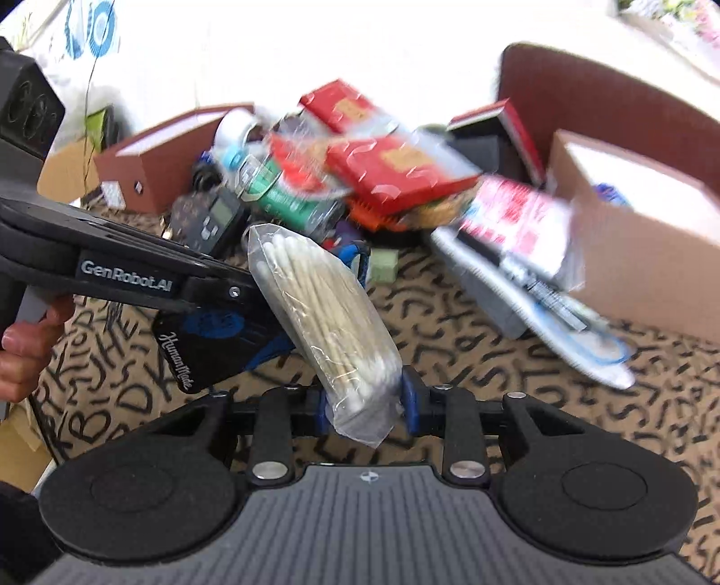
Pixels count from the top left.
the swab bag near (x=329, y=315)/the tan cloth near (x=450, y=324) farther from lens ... The tan cloth
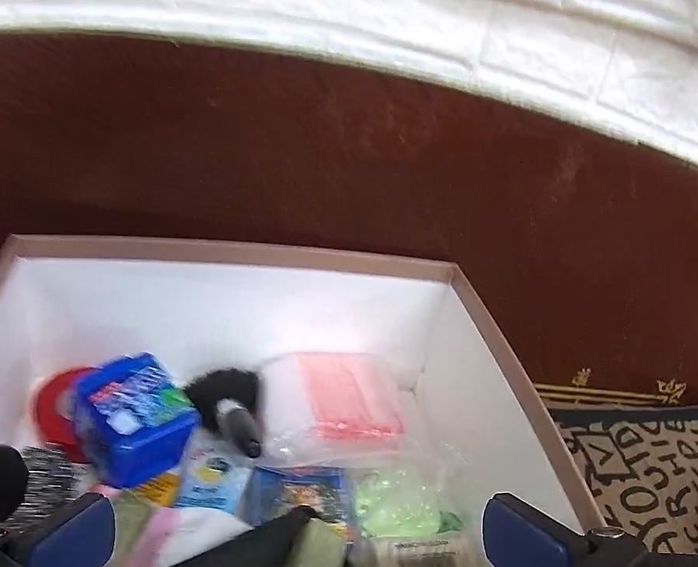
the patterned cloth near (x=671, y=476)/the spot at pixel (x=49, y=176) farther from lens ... The patterned cloth near (x=671, y=476)
